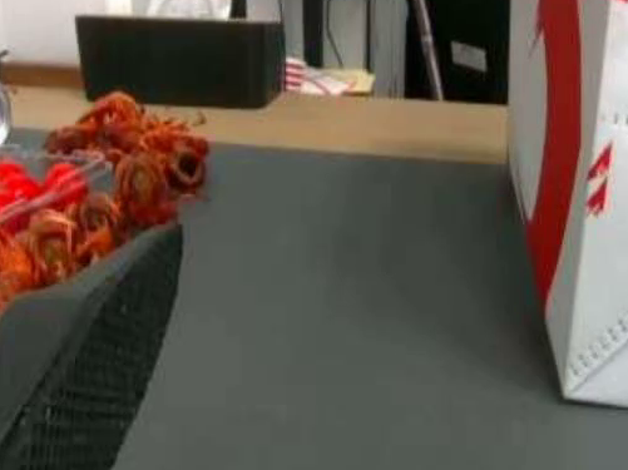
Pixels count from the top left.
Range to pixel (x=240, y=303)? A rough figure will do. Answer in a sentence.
Pixel (x=240, y=303) lies at roughly 34 cm from the camera.
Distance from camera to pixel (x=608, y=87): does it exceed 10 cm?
yes
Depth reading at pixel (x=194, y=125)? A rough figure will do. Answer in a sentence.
Looking through the camera, pixel (x=194, y=125) is about 66 cm away.
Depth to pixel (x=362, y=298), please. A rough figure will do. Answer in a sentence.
The z-distance from the camera to pixel (x=362, y=298) is 33 cm.
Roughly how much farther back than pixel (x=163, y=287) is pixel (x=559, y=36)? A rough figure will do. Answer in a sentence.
Depth-wise, pixel (x=559, y=36) exceeds pixel (x=163, y=287) by 14 cm.
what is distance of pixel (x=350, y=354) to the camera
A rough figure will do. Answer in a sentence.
The scene depth at pixel (x=350, y=354) is 29 cm.
